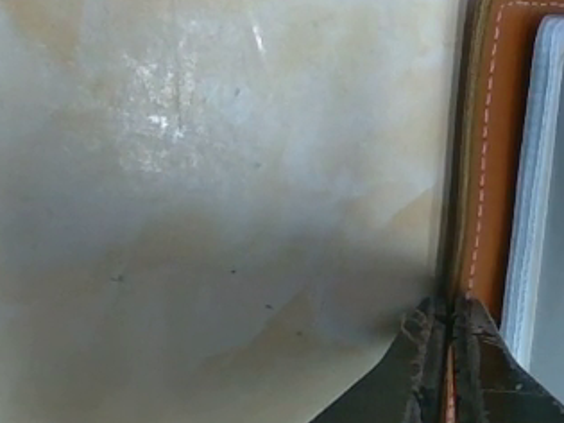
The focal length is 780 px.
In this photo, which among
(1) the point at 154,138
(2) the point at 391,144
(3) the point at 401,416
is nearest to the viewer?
(3) the point at 401,416

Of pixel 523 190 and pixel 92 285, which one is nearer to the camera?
pixel 92 285

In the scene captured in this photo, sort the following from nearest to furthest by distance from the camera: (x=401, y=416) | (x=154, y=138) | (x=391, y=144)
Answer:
(x=401, y=416)
(x=154, y=138)
(x=391, y=144)

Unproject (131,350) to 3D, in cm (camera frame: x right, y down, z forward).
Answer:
(-2.1, 2.0, 11.8)

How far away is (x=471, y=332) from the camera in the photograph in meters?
0.120

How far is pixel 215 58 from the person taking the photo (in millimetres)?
113

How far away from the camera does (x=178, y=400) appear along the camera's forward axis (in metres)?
0.125

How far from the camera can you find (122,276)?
0.376ft

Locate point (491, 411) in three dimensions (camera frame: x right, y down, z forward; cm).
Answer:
(2.5, 2.4, 8.8)

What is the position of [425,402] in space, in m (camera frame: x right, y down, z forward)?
(0.018, 0.024, 0.094)

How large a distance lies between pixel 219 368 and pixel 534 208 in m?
0.066

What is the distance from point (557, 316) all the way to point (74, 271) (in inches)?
3.88

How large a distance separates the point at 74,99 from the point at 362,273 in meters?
0.057

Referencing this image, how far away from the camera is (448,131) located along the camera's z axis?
13.9 centimetres

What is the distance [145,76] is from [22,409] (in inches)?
1.87

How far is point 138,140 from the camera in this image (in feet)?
0.362

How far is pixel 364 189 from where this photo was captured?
0.133m

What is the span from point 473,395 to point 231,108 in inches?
2.10

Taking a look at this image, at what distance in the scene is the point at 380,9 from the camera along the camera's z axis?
124mm

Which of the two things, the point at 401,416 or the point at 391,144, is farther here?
the point at 391,144

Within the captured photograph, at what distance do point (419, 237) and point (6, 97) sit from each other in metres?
0.073

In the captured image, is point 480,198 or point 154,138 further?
point 480,198

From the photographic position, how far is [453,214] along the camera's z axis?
0.478ft
